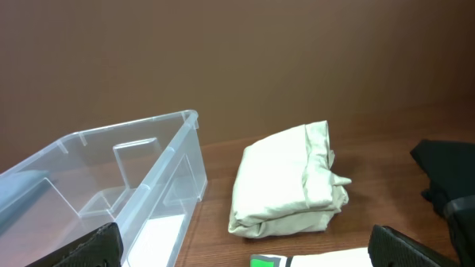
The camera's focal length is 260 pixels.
Hey, is the white fabric @ (290,195) within 0.1m of your fingertips right now? nope
How far ahead of your fingertips is the dark garment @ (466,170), counting only the way the gripper faces, in m? 0.184m
How far must the arm move sideways so the gripper is aligned with the dark garment, in m? right 0.246m
